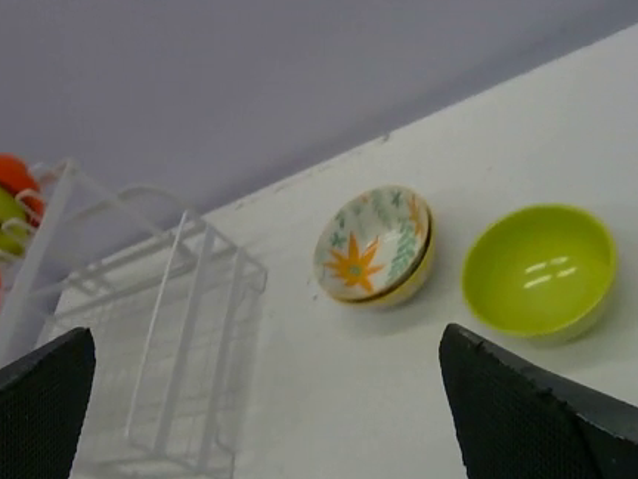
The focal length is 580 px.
Could you tell me how far apart point (216, 197) and point (5, 402) really are?
(A) 9.6 inches
(B) 30.1 inches
(C) 17.0 inches
(D) 53.2 inches
B
the camera and point (242, 405) less than 10 inches apart?
(A) No
(B) Yes
A
Which has the lower depth value, point (216, 197) or point (160, 191)?
(A) point (216, 197)
(B) point (160, 191)
B
